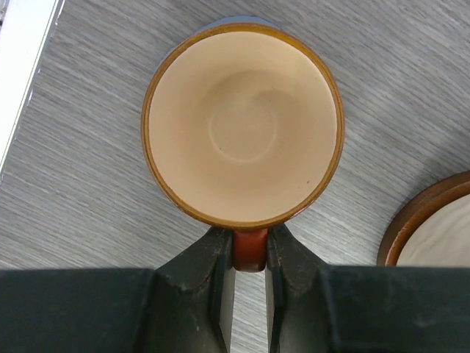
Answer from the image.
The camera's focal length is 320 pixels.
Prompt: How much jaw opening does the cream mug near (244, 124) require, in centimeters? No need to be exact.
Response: 6 cm

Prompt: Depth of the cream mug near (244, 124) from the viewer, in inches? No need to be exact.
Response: 4 in

